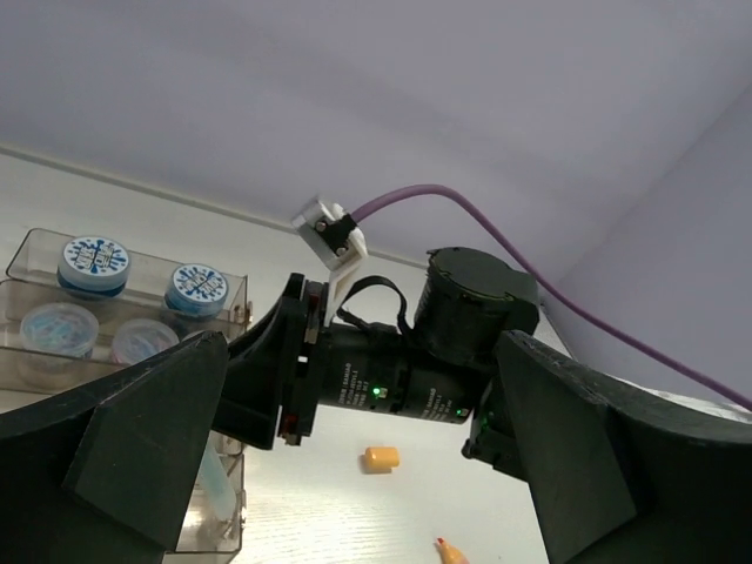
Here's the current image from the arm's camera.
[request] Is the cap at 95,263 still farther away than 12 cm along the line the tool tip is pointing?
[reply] yes
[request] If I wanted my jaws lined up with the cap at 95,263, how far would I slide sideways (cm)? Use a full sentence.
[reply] The arm's lateral step to align the jaws with the cap at 95,263 is 27.9 cm left.
